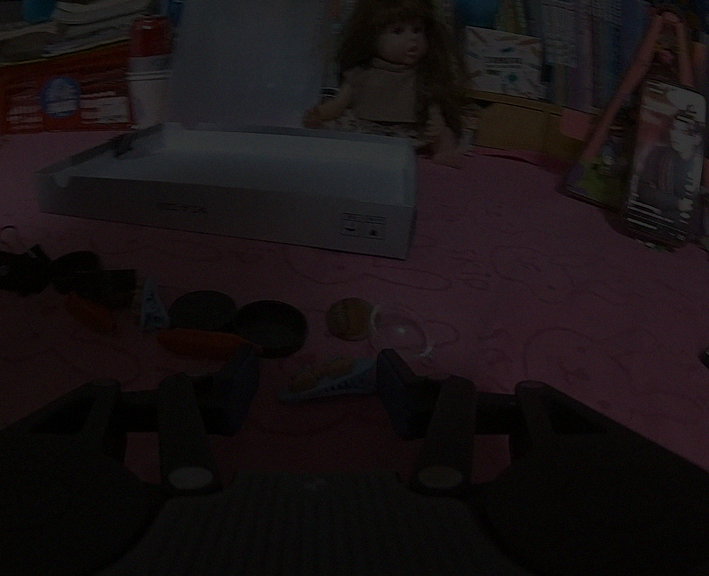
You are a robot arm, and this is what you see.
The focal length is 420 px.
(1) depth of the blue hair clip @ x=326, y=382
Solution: 6.3 inches
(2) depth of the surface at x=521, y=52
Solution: 21.0 inches
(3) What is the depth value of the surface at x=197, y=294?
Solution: 8.0 inches
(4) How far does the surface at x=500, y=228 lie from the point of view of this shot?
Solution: 13.5 inches
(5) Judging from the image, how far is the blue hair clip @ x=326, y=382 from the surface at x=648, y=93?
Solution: 16.9 inches
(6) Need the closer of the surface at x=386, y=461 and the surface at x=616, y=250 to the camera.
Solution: The surface at x=386, y=461
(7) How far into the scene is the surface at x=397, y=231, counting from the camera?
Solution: 10.3 inches
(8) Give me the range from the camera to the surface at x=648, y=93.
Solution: 13.1 inches
